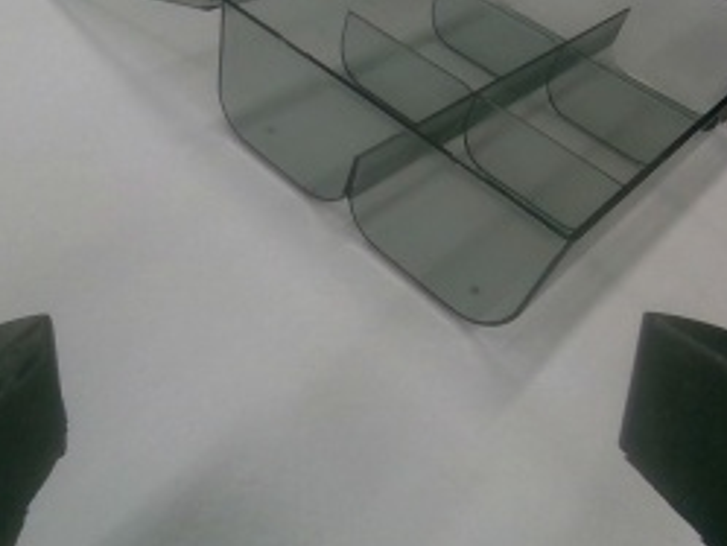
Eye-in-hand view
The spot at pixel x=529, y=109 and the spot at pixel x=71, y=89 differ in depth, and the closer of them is the spot at pixel x=71, y=89.
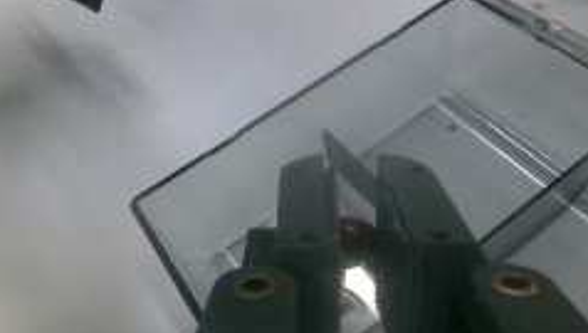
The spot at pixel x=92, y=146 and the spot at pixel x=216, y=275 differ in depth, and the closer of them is the spot at pixel x=216, y=275.
